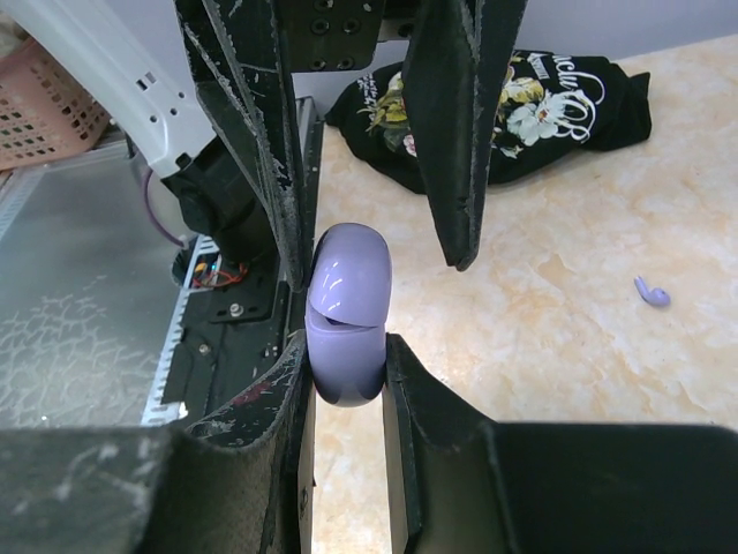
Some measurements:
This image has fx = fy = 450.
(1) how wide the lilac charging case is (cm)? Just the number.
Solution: 2.1
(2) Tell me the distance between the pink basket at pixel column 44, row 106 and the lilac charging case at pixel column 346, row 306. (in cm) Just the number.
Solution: 81.2
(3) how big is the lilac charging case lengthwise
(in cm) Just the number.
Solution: 4.8
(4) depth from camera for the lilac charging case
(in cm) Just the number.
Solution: 11.0
